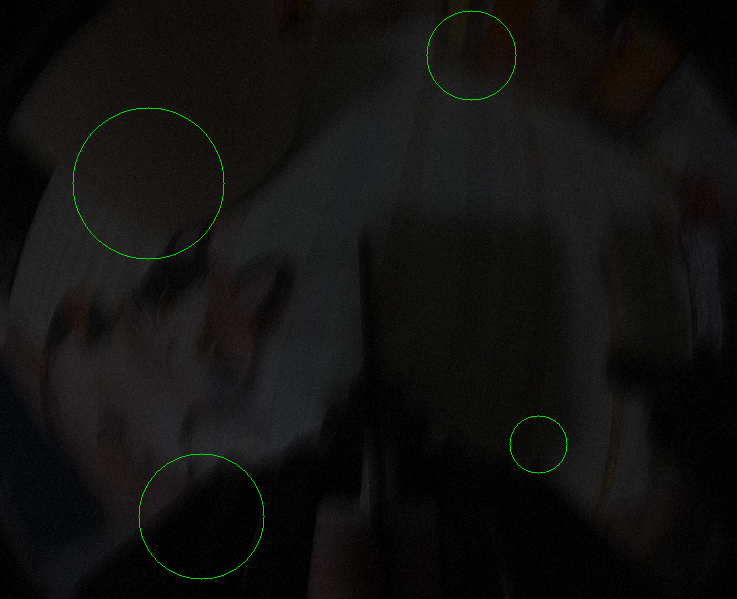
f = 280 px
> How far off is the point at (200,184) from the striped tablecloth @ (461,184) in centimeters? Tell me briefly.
Around 14.3cm.
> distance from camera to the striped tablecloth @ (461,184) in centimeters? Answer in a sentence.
I'd say 14.8cm.
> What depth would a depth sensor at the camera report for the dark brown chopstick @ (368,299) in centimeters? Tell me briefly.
Somewhere near 13.4cm.
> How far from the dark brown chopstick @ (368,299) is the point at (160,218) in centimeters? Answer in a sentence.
They're about 12.3cm apart.
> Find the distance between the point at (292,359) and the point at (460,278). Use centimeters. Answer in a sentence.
The distance is about 9.2cm.
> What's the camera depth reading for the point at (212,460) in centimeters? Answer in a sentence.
The point at (212,460) sits about 11.9cm away.
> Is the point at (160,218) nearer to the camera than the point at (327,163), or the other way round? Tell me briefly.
the point at (160,218)
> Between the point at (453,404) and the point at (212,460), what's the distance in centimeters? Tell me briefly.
Approximately 12.9cm.
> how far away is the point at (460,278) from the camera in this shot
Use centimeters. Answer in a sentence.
The depth is 13.7cm.
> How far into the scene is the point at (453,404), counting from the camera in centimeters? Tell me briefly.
Roughly 12.5cm from the viewpoint.
